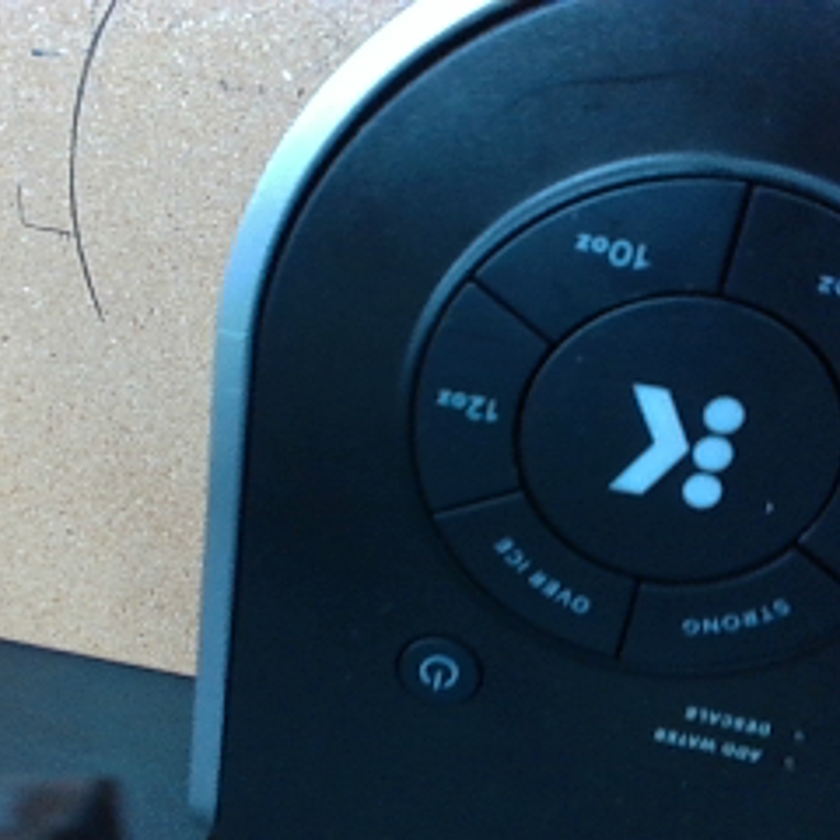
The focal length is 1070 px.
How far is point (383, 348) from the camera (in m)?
0.133
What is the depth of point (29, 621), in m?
0.569
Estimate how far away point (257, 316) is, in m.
0.135
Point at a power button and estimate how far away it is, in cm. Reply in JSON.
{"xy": [439, 670], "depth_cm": 15.3}
